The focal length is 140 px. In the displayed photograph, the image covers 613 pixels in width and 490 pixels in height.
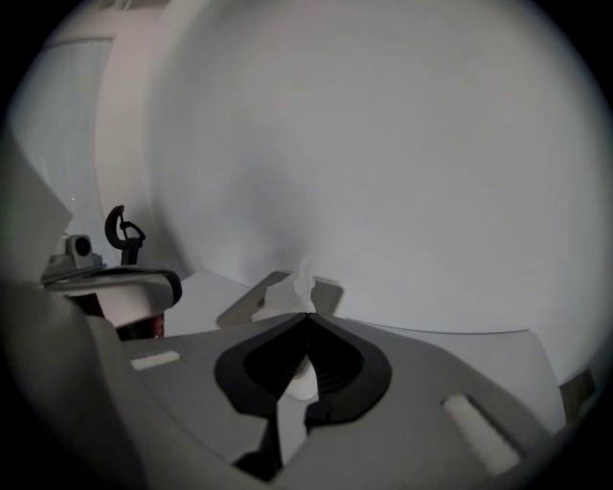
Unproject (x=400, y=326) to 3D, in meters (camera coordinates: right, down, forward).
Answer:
(0.154, 0.140, 0.196)

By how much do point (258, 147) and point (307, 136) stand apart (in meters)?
0.078

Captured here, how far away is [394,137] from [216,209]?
1.057 ft

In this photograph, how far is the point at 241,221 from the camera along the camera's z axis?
25.2 centimetres

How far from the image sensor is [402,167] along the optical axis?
0.120m

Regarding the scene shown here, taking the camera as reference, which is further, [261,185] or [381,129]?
[261,185]

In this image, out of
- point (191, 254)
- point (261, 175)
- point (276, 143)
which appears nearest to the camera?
point (276, 143)

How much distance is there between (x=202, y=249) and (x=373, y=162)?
47.6 centimetres

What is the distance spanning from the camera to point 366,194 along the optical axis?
0.484ft

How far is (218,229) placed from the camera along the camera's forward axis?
0.298 meters

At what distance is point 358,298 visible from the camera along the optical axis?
0.683ft

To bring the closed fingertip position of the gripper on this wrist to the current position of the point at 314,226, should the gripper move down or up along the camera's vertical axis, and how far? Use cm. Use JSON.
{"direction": "up", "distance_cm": 7.5}

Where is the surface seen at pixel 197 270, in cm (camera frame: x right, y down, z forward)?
(-43.2, 10.8, 48.3)

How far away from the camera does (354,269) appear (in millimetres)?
191

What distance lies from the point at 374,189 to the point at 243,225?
0.222 m

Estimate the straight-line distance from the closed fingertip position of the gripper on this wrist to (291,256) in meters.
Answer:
0.132

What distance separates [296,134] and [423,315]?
0.306 metres

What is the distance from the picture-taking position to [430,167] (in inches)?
4.20

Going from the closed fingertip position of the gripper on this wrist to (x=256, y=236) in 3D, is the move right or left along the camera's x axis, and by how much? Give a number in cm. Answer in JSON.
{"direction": "left", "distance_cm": 8.6}

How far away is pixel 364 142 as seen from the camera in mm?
125

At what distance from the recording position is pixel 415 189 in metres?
0.123

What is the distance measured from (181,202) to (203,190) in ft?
0.549

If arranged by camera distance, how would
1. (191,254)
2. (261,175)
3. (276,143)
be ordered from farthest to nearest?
(191,254) > (261,175) > (276,143)

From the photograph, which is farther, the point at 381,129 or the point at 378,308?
the point at 378,308

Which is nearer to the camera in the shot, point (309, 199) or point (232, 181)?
point (309, 199)

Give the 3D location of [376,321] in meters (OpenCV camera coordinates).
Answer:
(0.116, 0.132, 0.213)

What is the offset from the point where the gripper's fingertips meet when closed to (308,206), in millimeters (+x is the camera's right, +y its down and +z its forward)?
(8, -100, 77)
